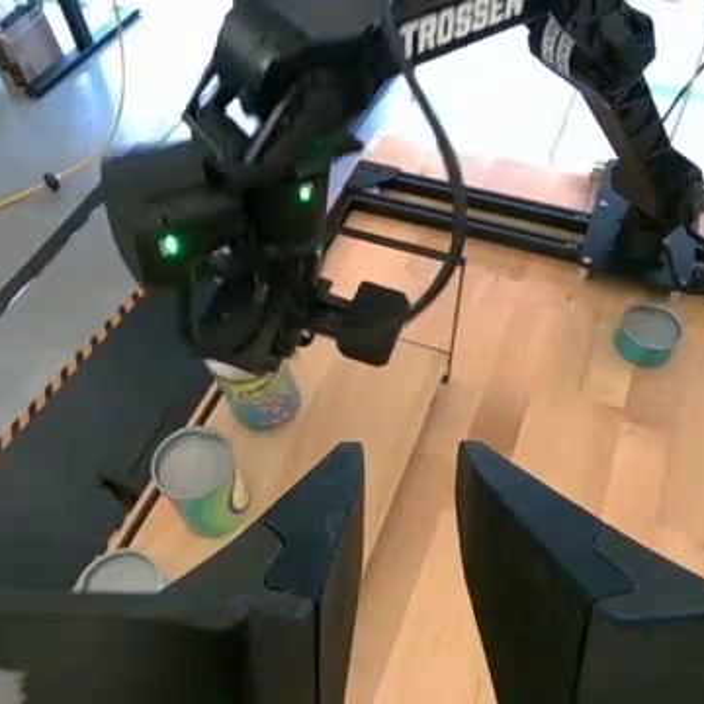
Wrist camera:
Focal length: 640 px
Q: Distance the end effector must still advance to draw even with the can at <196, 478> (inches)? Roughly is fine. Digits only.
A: 13
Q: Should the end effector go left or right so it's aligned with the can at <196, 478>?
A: left
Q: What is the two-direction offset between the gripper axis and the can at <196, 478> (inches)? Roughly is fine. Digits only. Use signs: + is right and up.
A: -5, -8
